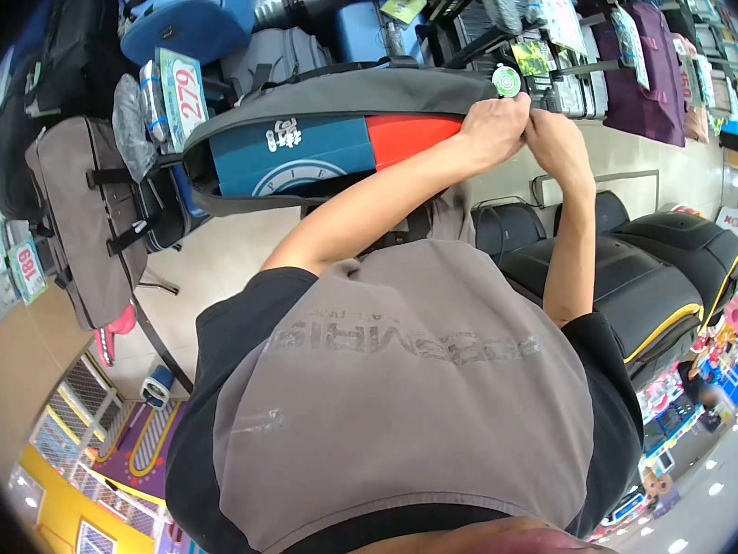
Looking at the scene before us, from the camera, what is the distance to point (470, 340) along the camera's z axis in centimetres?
21.5

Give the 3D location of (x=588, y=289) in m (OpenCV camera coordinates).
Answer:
(0.309, 0.018, 0.313)

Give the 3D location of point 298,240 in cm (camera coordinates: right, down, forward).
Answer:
(-7.1, -3.7, 27.8)

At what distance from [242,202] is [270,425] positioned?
0.340 meters

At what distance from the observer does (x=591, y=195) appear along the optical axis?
0.272 meters

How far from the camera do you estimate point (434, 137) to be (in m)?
0.369

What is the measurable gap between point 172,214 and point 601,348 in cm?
111.6

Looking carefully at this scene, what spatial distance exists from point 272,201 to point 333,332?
0.909 ft

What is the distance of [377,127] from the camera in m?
0.368

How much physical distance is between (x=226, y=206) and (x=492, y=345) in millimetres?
401

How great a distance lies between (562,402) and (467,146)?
0.954 ft

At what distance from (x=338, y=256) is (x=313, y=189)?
0.144m

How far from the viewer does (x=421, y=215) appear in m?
0.405

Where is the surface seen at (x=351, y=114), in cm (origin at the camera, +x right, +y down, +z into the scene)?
(-2.6, -22.0, 34.1)

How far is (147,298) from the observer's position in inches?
67.13

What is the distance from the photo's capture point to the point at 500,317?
0.745ft

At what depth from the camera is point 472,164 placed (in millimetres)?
303

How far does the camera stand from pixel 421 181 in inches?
11.85

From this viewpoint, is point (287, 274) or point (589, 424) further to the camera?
point (287, 274)
